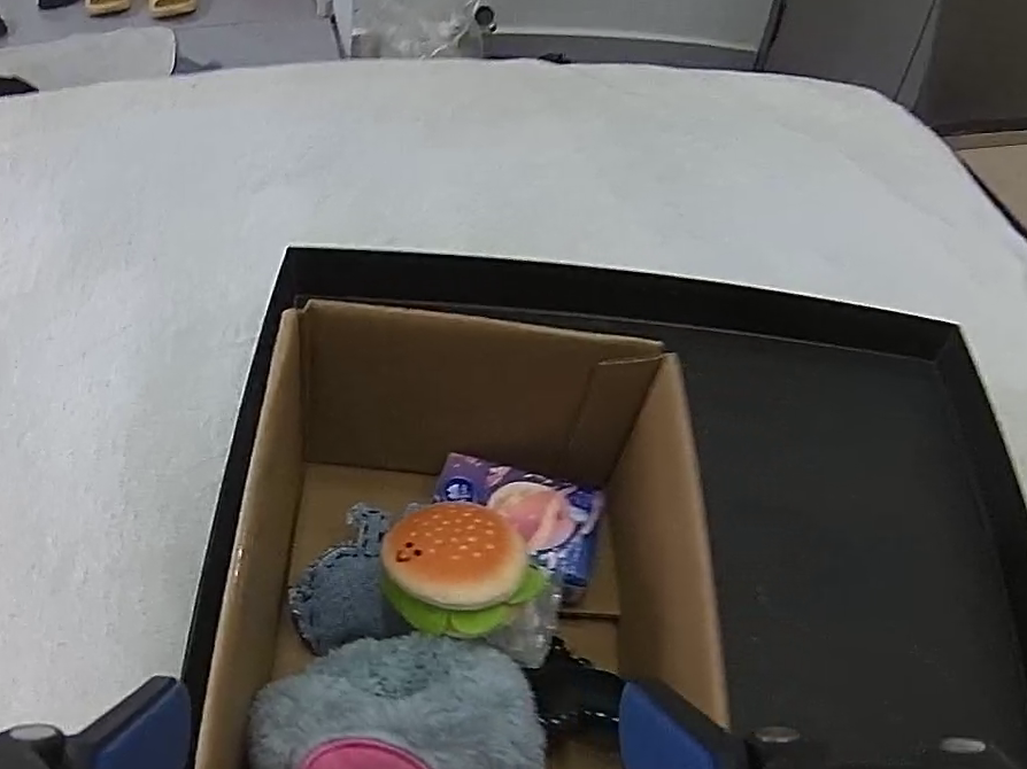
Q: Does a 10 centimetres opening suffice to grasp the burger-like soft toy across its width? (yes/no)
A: Yes
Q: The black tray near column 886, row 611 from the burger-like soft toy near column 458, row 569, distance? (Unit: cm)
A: Approx. 23.5 centimetres
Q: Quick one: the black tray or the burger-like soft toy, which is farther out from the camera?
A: The black tray
